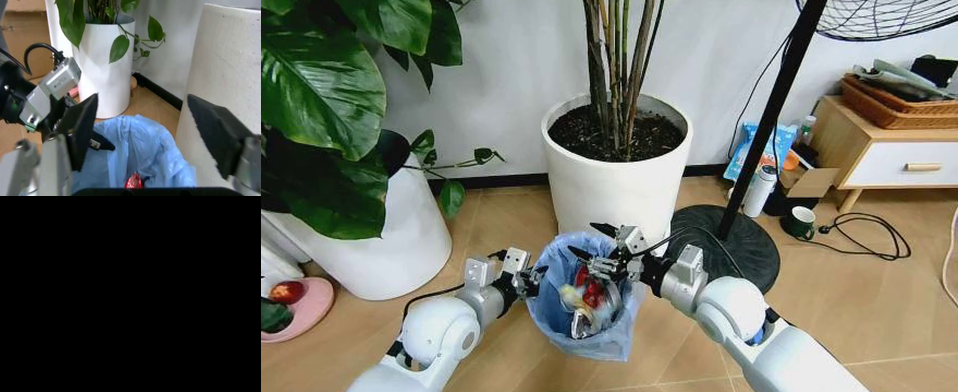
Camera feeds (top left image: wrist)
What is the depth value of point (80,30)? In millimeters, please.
~500 mm
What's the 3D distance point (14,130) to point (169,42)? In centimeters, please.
~97.4 cm
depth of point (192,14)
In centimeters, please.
~70.4 cm
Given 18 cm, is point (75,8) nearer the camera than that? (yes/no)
no
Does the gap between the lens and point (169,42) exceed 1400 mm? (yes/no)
no
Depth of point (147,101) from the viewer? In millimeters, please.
~948 mm
